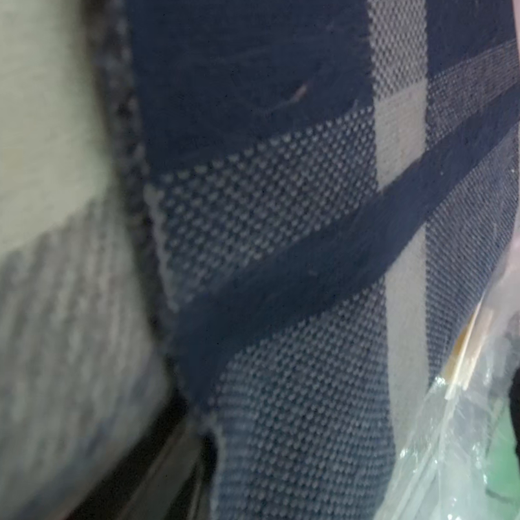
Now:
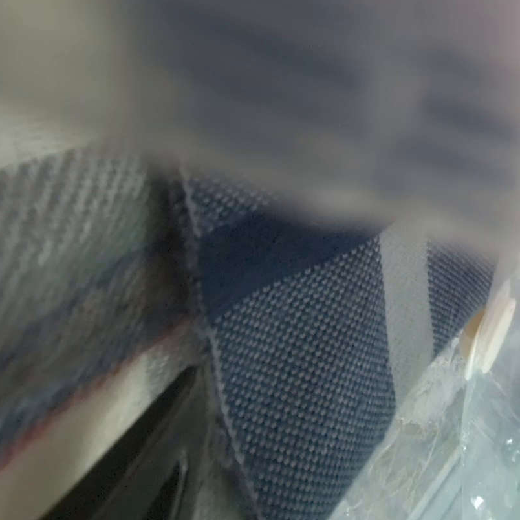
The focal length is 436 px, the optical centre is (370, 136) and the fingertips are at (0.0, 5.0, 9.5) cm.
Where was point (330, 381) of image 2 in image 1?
[323, 447]
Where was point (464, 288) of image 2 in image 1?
[455, 310]
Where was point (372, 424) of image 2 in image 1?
[372, 490]
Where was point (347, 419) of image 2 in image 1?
[344, 489]
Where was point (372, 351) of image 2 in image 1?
[372, 406]
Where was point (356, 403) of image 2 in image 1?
[353, 469]
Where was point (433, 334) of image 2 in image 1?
[429, 364]
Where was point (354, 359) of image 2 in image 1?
[352, 419]
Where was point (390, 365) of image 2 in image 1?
[391, 416]
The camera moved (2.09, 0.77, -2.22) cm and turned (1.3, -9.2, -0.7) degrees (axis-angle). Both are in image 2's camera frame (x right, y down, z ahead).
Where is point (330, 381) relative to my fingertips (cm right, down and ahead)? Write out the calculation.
Same point in image 1: (323, 447)
Lens distortion: small
Corrected for the turn = (323, 447) rotated by (-1.3, 9.2, 0.7) degrees = (389, 460)
Disparity in y = 460 - 381 = 79 px
Pixels from centre = 460 - 136 = 324 px
Depth = (focal length · move down - pixels from centre · move ahead) / disparity = (436 · 0.77 - 324 · (-2.22)) / 79 = (335.72 - (-719.28)) / 79 = 1055 / 79 = 13.4 cm
Right of the camera ≈ -1.2 cm
Down from the camera ≈ 7.1 cm
Offset = (right, down, depth) - fingertips = (-1.2, 7.1, 13.4) - (0.0, 5.0, 9.5) = (-1.2, 2.1, 3.9) cm
Between the fingers? no
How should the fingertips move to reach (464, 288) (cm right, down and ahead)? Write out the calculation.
Same point in image 1: (455, 310)
Lens distortion: small
Corrected for the turn = (455, 310) rotated by (-1.3, 9.2, 0.7) degrees = (530, 331)
Disparity in x = 530 - 464 = 66 px
Pixels from centre = 530 - 370 = 160 px
Depth = (focal length · move right - pixels from centre · move ahead) / disparity = (436 · 2.09 - 160 · (-2.22)) / 66 = (911.24 - (-355.2)) / 66 = 1266.44 / 66 = 19.2 cm
Right of the camera ≈ 4.2 cm
Down from the camera ≈ 6.3 cm
Offset = (right, down, depth) - fingertips = (4.2, 6.3, 19.2) - (0.0, 5.0, 9.5) = (4.2, 1.3, 9.7) cm
Between the fingers? no
